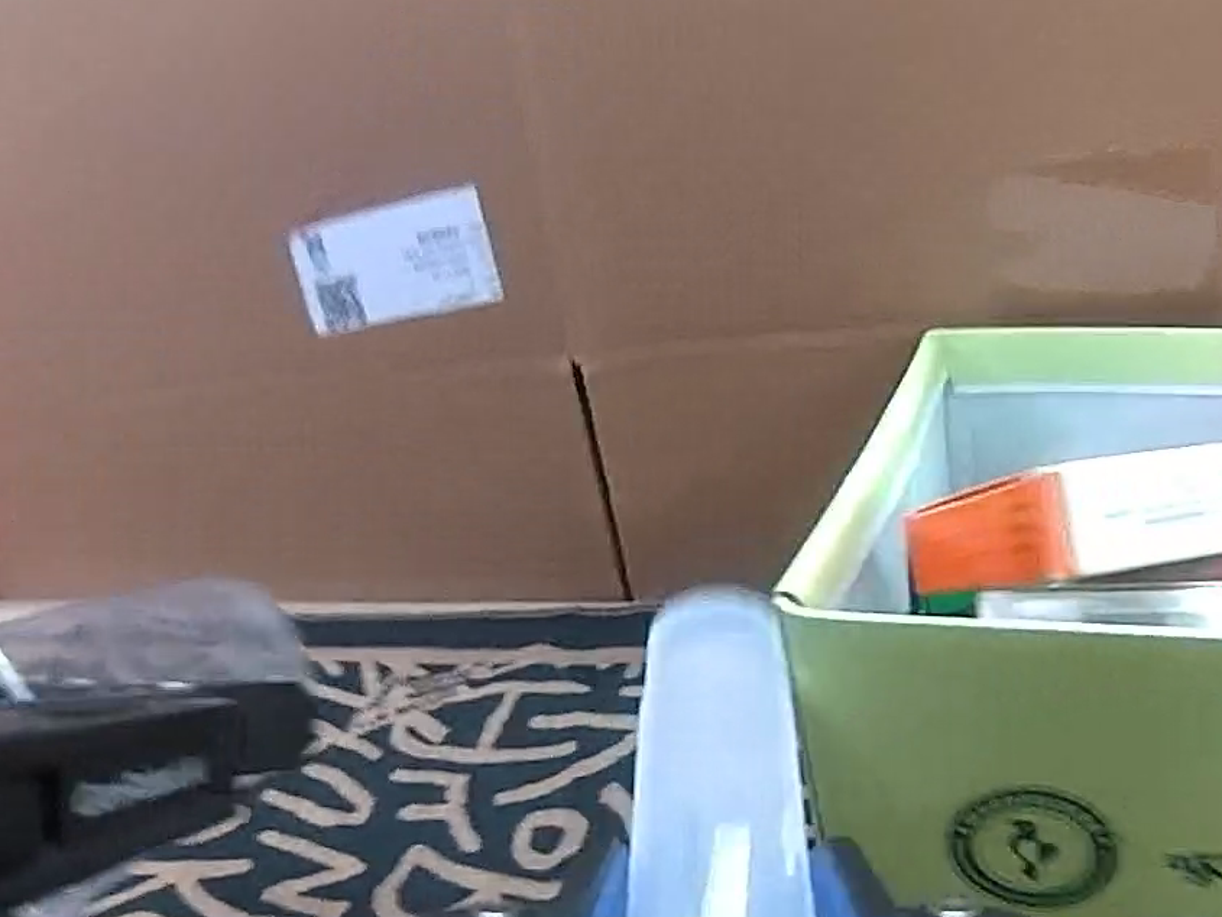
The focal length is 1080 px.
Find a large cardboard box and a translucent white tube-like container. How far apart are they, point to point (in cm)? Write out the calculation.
Large cardboard box: pixel (713, 101), depth: about 28.9 cm
Translucent white tube-like container: pixel (720, 825), depth: about 12.8 cm
Offset in the image plane: about 17.2 cm
Depth offset = 28.9 - 12.8 = 16.1 cm
Straight-line distance = sqrt(offset in the image plane^2 + depth offset^2) = sqrt(17.2^2 + 16.1^2) = 23.6 cm
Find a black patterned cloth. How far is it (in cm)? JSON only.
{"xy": [424, 796], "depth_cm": 32.6}
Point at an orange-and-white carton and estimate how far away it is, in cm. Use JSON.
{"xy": [1190, 506], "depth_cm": 20.2}
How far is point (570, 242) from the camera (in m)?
0.321
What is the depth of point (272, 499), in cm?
39.9
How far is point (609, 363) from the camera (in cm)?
34.0
